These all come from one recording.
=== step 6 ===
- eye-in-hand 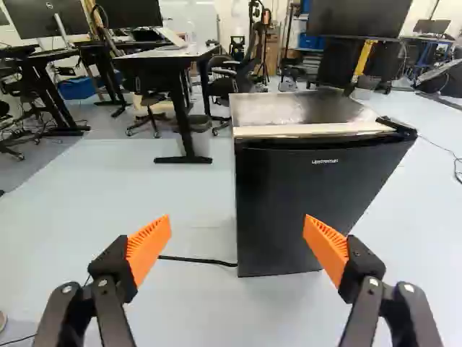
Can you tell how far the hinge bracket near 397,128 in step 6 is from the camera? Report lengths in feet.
About 1.5 feet

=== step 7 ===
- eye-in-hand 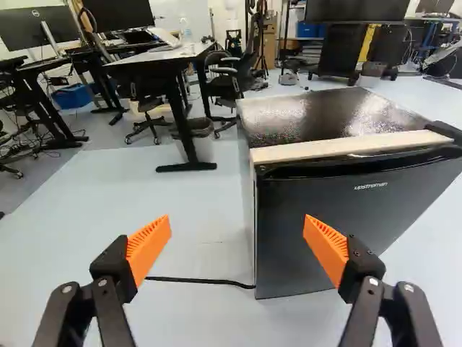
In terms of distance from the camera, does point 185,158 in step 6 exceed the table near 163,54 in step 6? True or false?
True

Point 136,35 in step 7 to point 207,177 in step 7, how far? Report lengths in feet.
About 4.7 feet

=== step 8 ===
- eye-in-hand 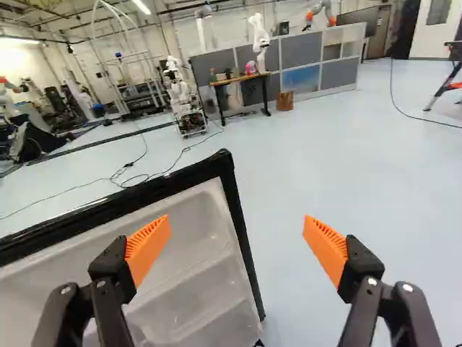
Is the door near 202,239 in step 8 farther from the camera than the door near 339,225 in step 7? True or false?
False

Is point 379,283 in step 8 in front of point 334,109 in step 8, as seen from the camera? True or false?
True

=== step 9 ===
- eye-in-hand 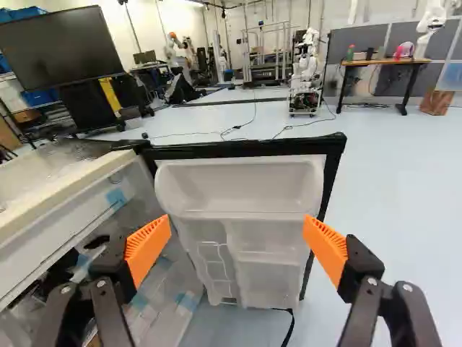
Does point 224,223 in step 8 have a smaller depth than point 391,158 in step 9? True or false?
True

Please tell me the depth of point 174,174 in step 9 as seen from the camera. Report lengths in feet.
About 1.5 feet

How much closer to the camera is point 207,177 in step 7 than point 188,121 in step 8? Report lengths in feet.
5.1 feet

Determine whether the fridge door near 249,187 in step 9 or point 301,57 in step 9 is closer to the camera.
The fridge door near 249,187 in step 9

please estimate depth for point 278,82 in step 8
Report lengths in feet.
About 11.4 feet

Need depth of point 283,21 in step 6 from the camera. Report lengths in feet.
About 13.2 feet

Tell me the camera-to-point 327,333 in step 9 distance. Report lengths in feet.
About 2.3 feet

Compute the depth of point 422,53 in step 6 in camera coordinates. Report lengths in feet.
About 14.0 feet

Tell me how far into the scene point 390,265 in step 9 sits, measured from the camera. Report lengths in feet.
About 2.9 feet

